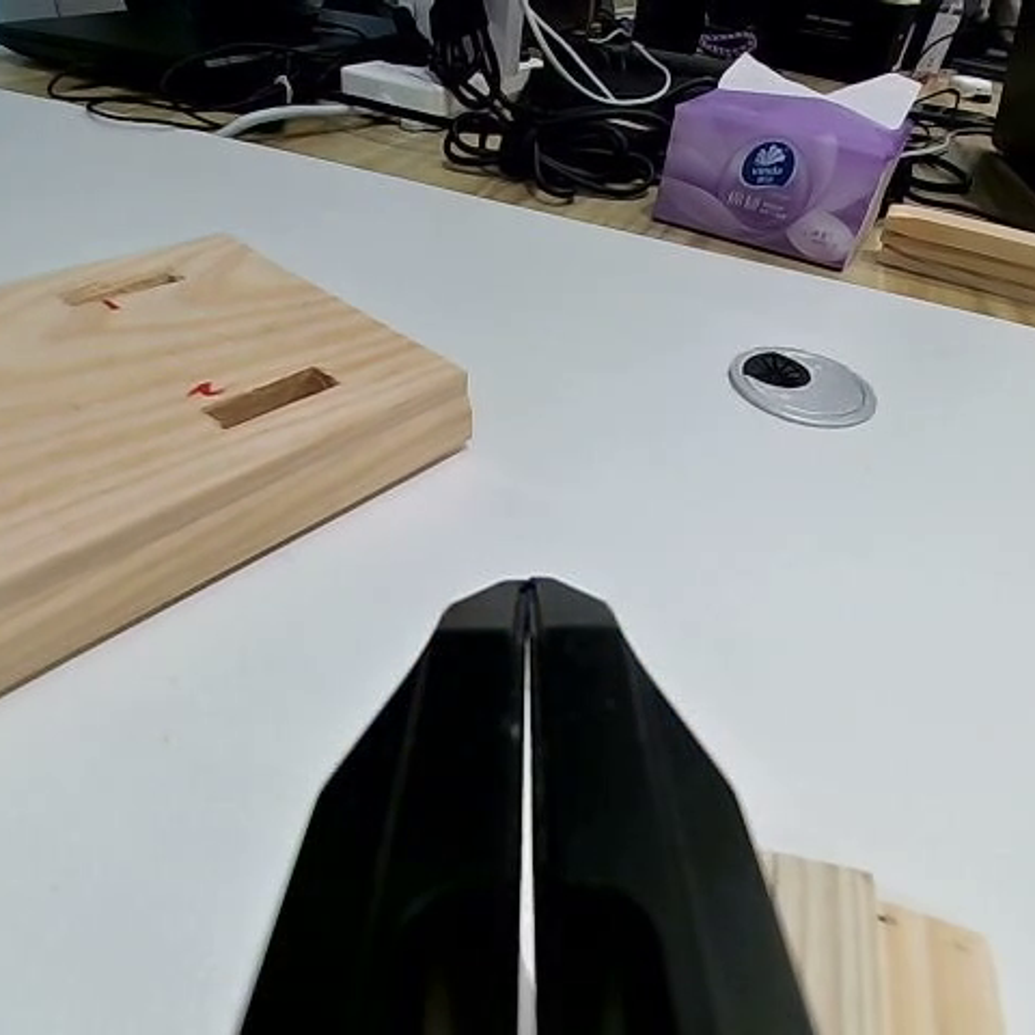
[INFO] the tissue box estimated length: 121mm
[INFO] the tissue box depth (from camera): 365mm
